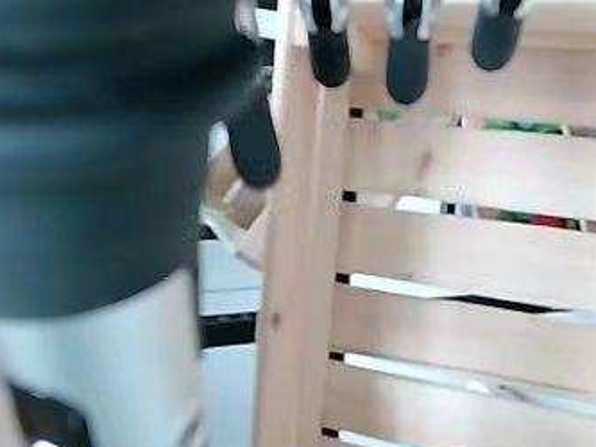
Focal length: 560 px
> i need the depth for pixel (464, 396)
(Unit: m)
0.420 meters
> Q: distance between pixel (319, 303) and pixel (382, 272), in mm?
54 millimeters
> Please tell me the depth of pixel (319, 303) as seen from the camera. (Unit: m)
0.419 meters
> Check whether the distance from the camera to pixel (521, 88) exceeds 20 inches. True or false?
false
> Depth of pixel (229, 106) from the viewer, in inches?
2.4 inches
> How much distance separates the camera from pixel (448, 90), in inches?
15.8 inches
